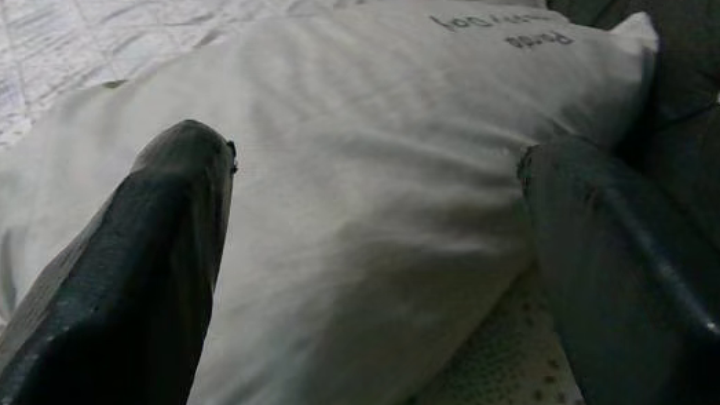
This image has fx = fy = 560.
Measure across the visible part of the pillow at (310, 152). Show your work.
Real span: about 27.3 cm
Edges: (195, 52), (489, 308)
Apparent span = sqrt((489 - 195)^2 + (308 - 52)^2) = 390 px
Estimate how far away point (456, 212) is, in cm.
32.3
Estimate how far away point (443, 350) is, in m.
0.322
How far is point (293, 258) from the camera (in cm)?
25.5
